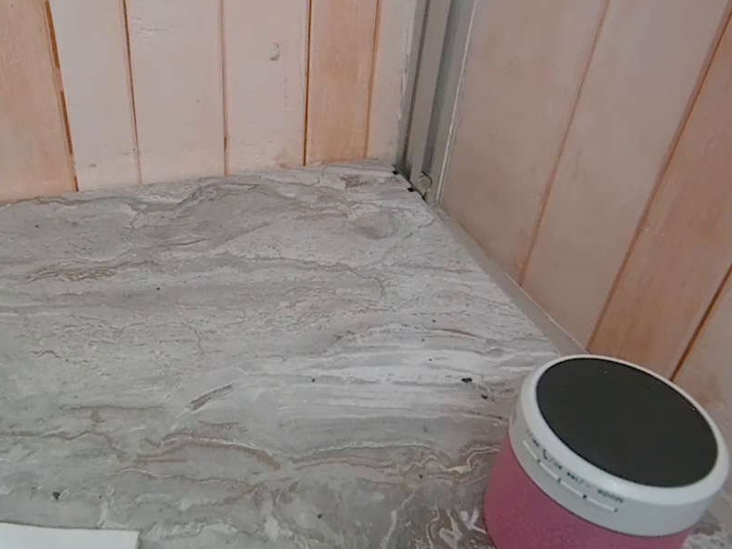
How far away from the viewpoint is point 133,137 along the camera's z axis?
0.45 meters

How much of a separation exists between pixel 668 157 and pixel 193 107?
0.31 meters

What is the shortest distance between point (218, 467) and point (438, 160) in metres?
0.35

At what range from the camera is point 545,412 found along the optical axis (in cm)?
21.5

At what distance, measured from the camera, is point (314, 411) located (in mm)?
280

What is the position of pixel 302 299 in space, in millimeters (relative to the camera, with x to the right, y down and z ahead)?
(-39, 14, 348)

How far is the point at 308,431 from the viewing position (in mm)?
270

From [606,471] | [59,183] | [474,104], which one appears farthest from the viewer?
[474,104]

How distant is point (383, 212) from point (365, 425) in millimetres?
191

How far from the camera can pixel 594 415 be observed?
21.6 cm

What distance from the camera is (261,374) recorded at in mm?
294

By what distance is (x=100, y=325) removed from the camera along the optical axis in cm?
30.7

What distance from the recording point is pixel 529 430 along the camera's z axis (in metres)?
0.21

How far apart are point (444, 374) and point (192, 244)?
177 millimetres

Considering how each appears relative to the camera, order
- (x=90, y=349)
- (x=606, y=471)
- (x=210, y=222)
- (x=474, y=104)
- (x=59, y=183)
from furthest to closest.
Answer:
(x=474, y=104), (x=59, y=183), (x=210, y=222), (x=90, y=349), (x=606, y=471)

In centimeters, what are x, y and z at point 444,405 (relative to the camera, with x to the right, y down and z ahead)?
(3.4, 5.8, 29.4)

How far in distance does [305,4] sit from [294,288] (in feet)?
0.73

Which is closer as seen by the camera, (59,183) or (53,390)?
(53,390)

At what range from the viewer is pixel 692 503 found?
194mm

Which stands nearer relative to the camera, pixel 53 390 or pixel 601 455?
pixel 601 455

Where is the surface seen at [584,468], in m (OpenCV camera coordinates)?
(0.064, 0.056, 0.198)

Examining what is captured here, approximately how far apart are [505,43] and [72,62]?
0.30m

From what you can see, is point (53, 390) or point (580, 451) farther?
point (53, 390)
